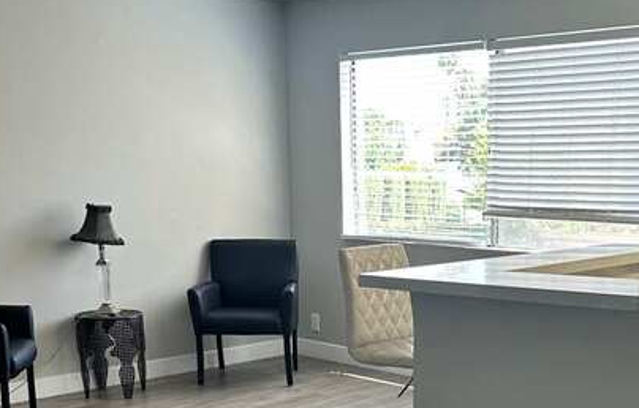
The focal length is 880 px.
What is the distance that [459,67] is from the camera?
17.5ft

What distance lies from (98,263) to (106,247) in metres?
0.23

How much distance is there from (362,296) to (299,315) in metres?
2.09

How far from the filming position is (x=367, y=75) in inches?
231

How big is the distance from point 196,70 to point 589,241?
8.97ft

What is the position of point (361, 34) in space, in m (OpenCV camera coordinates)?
(0.28, -1.12, 5.84)

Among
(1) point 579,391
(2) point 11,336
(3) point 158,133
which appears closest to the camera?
(1) point 579,391

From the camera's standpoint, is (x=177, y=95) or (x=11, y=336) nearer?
(x=11, y=336)

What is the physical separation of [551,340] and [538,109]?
277cm

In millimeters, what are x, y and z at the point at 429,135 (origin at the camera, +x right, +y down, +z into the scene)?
(695, -434, 5536)

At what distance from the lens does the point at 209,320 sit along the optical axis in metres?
5.37

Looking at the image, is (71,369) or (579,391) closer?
(579,391)

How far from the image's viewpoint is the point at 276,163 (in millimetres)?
6272

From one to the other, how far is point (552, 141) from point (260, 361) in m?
2.57

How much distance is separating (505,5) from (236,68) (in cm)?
192

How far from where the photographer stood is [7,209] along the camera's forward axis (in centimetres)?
504

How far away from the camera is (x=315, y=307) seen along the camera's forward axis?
6218mm

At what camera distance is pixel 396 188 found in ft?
18.9

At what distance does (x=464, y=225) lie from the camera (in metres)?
5.36

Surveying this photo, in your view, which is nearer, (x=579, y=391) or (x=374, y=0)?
(x=579, y=391)

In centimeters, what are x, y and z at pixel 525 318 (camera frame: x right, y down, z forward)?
(57, 31, 237)

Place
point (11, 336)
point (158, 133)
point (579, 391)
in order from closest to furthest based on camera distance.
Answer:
point (579, 391), point (11, 336), point (158, 133)

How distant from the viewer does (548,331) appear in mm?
2329
